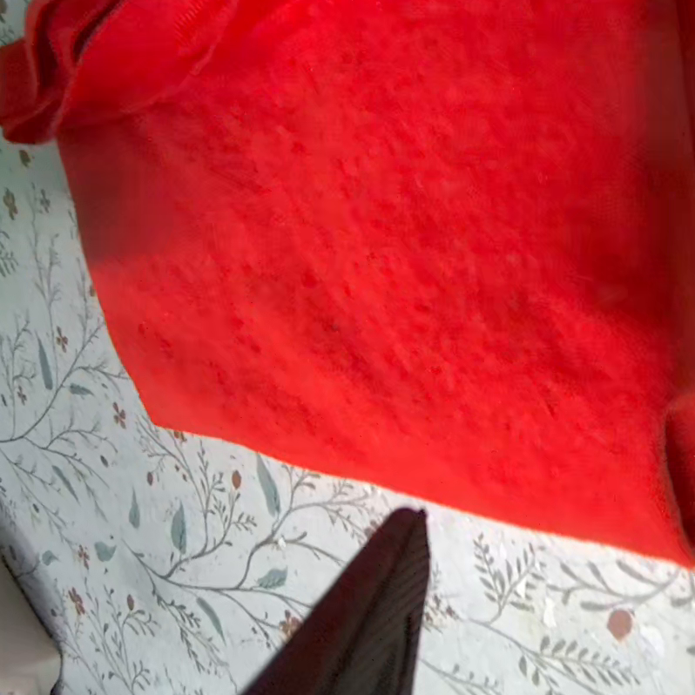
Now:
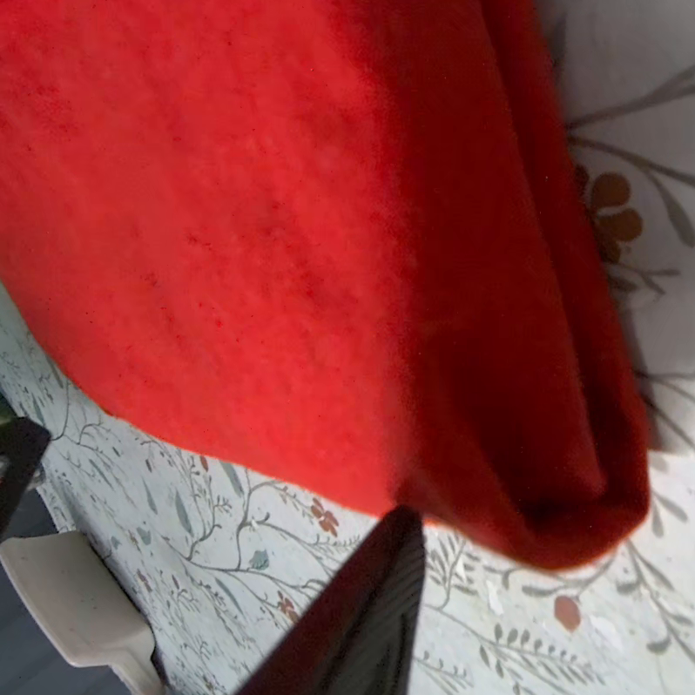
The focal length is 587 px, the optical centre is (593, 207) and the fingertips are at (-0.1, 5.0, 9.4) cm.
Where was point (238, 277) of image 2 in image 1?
[474, 343]
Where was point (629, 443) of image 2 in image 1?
out of view
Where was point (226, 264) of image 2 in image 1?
[460, 332]
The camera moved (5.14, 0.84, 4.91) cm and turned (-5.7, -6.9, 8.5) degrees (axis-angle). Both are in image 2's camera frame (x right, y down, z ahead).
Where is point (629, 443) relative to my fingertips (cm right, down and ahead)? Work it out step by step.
In image 1: out of view, so can't triangulate
Estimated depth ≈ 9.6 cm
Right of the camera ≈ 0.6 cm
Down from the camera ≈ 3.6 cm
Offset = (right, down, depth) − fingertips = (0.6, 3.6, 9.6) − (-0.1, 5.0, 9.4) = (0.7, -1.4, 0.2) cm
Between the fingers? maybe
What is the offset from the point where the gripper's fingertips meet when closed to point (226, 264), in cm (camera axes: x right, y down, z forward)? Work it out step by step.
In image 1: (460, 332)
Lens distortion: small
Corrected for the turn = (460, 332) rotated by (5.7, 6.9, -8.5) degrees = (549, 283)
Parallax in x = 549 − 226 = 323 px
Pixels from centre = 549 − 593 = -44 px
Depth = (focal length × move right − pixels from centre × move ahead) ÷ parallax = (587 × 5.14 − (-44) × 4.91) ÷ 323 = (3017.18 − (-216.04)) ÷ 323 = 3233.22 ÷ 323 = 10.0 cm
Right of the camera = (x − centre x) × depth ÷ focal length = (226 − 593) × 10.0 ÷ 587 = -6.3 cm
Down from the camera = (y − centre y) × depth ÷ focal length = (264 − 207) × 10.0 ÷ 587 = 1.0 cm
Offset = (right, down, depth) − fingertips = (-6.3, 1.0, 10.0) − (-0.1, 5.0, 9.4) = (-6.2, -4.0, 0.6) cm
Between the fingers? no
